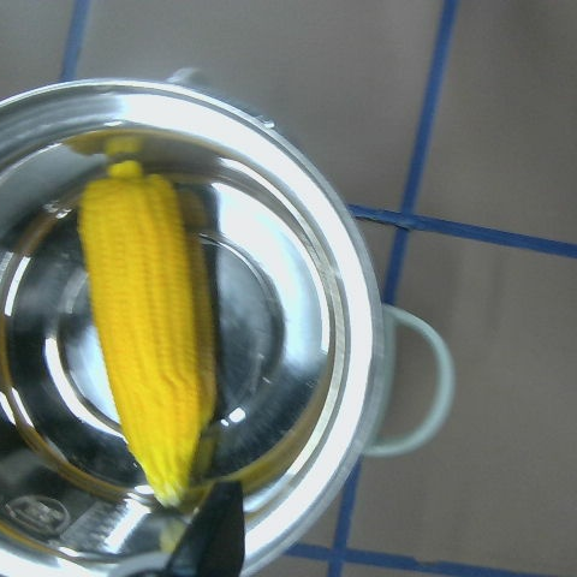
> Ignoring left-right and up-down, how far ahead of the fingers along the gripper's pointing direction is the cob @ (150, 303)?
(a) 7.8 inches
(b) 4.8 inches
(b) 4.8 inches
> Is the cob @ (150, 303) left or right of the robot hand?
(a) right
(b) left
(b) left
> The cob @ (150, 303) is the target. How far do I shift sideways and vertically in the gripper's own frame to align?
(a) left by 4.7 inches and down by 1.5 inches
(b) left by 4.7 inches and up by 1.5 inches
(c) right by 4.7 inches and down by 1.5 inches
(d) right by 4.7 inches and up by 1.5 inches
(b) left by 4.7 inches and up by 1.5 inches
